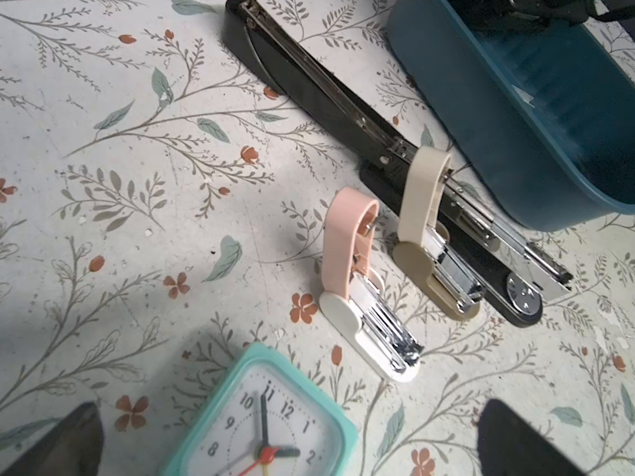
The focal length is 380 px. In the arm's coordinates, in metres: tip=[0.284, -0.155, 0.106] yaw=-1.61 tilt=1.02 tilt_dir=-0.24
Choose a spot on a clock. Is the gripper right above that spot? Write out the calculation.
Clock: pixel (252, 471)
Spot straight below the gripper: (228, 430)
Gap right in the image ≈ 0.011 m
Gap up in the image ≈ -0.013 m
Image right, in the arm's axes = (cos(yaw), sin(yaw)) = (cos(-1.61), sin(-1.61)) = (-0.039, -0.999)
Image up, in the arm's axes = (-sin(yaw), cos(yaw)) = (0.999, -0.039)
Move = gap right × image right + gap up × image up = 0.011 × (-0.039, -0.999) + (-0.013) × (0.999, -0.039) = (-0.013, -0.010) m
New position = tip + move = (0.284, -0.155) + (-0.013, -0.010) = (0.271, -0.165) m
Length of the move = √((-0.013)² + (-0.010)²) = 0.016 m
Lined up (within 0.02 m)? 0.016 < 0.02, so yes
